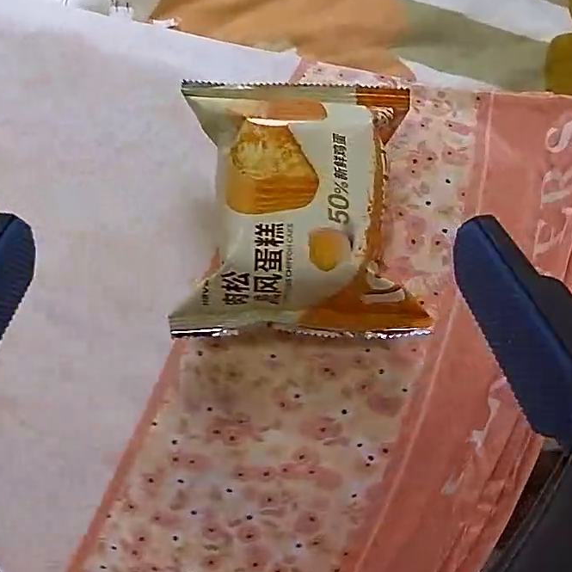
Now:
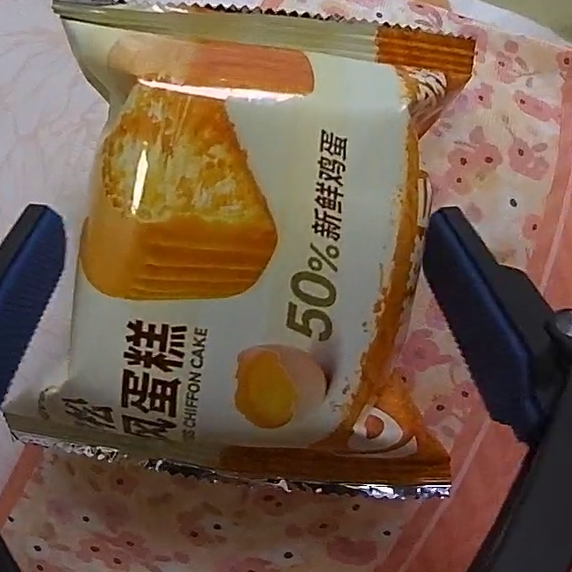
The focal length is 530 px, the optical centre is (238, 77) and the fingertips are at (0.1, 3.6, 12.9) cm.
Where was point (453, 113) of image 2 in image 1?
[406, 135]
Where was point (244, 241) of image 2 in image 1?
[305, 182]
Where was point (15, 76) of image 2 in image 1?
[142, 134]
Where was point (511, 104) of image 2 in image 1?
[443, 127]
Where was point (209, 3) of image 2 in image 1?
[261, 82]
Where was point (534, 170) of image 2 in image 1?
[459, 162]
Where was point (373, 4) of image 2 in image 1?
[353, 78]
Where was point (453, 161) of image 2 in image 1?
[409, 161]
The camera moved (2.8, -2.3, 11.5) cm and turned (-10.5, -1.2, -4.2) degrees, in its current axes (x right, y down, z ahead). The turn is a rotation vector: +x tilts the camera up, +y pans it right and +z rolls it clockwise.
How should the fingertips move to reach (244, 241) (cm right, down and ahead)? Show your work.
Same point in image 1: (305, 182)
Lens distortion: small
Without the rotation = (305, 182) rotated by (10.5, 1.2, 4.2) degrees = (311, 89)
Shift in y = 89 − 241 = -152 px
Pixels from centre = 89 − 77 = 12 px
Depth = (focal length × move down − pixels from centre × move ahead) / shift = (530 × (-2.3) − 12 × 11.5) / (-152) = (-1219 − 138) / (-152) = -1357 / (-152) = 8.9 cm
Right of the camera = (x − centre x) × depth / focal length = (244 − 238) × 8.9 / 530 = 0.1 cm
Down from the camera = (y − centre y) × depth / focal length = (241 − 77) × 8.9 / 530 = 2.8 cm
Offset = (right, down, depth) − fingertips = (0.1, 2.8, 8.9) − (0.1, 3.6, 12.9) = (0.0, -0.8, -4.0) cm
Would closing now pinch that exact spot? maybe
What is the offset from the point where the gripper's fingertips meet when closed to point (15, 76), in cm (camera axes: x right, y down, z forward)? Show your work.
Same point in image 1: (142, 134)
Lens distortion: too large to triangulate
Estimated depth ≈ 16.8 cm
Right of the camera ≈ -7.6 cm
Down from the camera ≈ 0.0 cm
Offset = (right, down, depth) − fingertips = (-7.6, 0.0, 16.8) − (0.1, 3.6, 12.9) = (-7.7, -3.6, 3.9) cm
Would closing now pinch that exact spot? no
